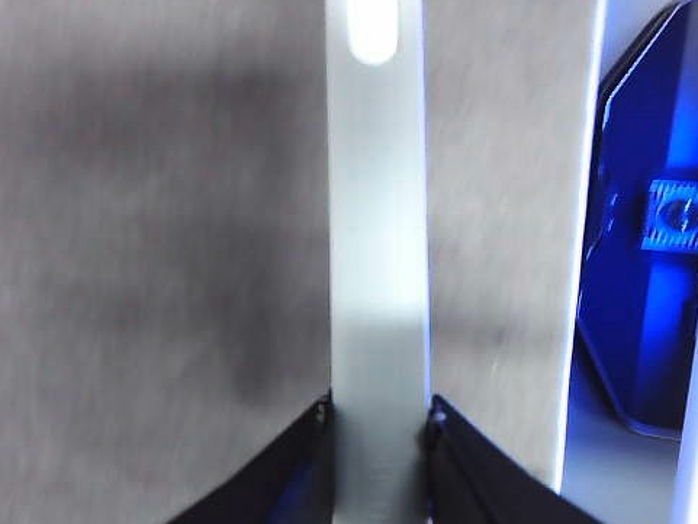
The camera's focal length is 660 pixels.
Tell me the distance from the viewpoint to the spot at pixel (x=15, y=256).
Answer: About 26.4 cm from the camera.
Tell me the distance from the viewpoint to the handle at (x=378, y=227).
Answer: About 11.6 cm from the camera.
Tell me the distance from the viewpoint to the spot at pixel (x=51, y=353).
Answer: About 26.1 cm from the camera.
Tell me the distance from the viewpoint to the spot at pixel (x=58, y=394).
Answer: About 26.1 cm from the camera.
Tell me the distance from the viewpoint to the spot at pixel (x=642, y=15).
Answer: About 90.1 cm from the camera.
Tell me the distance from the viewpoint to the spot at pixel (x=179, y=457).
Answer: About 24.8 cm from the camera.
